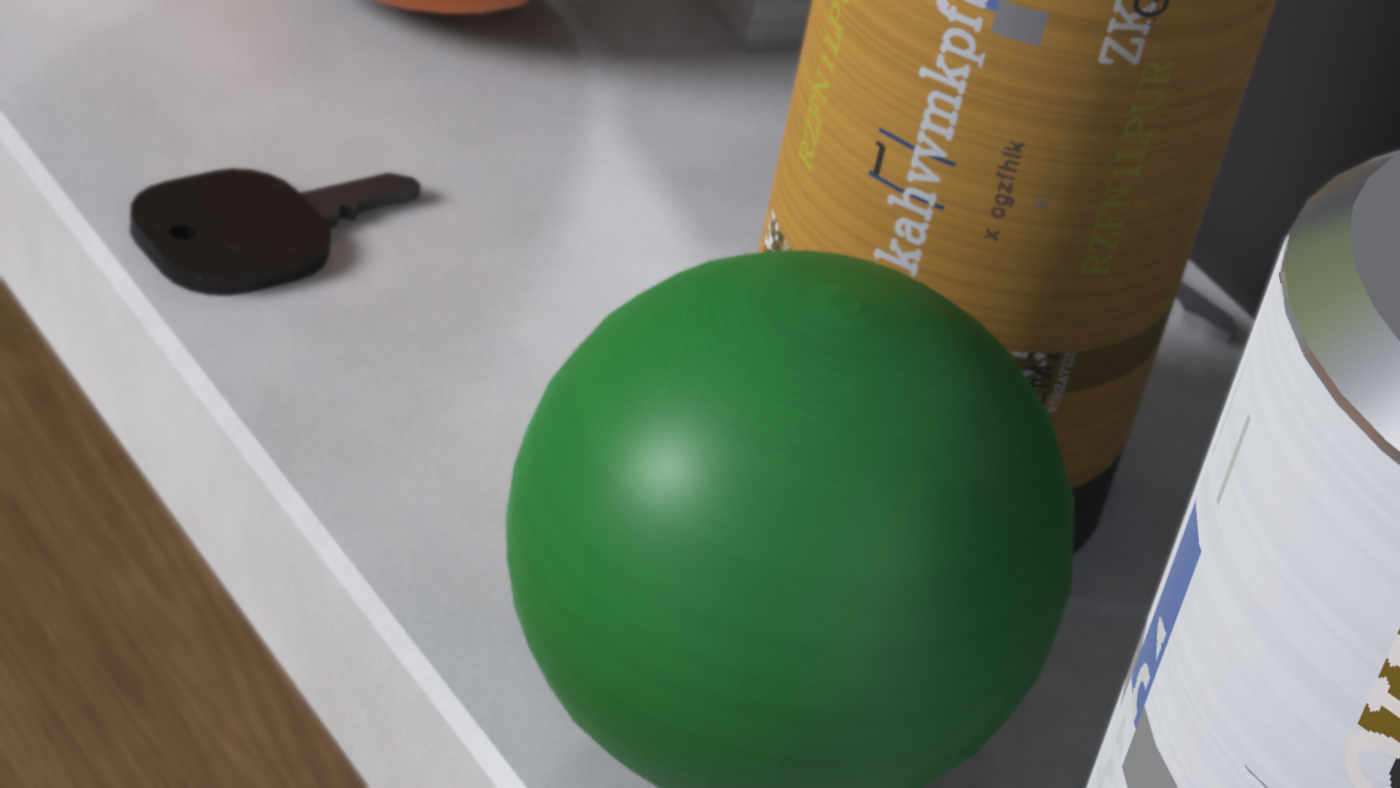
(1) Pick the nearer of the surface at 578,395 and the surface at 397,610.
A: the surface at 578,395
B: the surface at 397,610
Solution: A
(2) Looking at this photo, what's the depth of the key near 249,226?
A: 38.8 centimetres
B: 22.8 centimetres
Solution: A
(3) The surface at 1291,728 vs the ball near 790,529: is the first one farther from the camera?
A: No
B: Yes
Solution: A
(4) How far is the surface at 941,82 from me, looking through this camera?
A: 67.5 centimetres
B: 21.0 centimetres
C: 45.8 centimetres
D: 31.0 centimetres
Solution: D
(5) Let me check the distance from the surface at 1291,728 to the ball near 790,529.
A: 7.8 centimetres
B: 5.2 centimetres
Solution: A
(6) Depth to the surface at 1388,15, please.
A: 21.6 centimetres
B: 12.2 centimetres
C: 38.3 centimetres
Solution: C
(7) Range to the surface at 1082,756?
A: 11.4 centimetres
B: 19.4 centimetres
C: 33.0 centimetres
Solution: C
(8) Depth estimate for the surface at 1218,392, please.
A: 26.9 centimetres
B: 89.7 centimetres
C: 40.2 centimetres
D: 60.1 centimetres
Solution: C
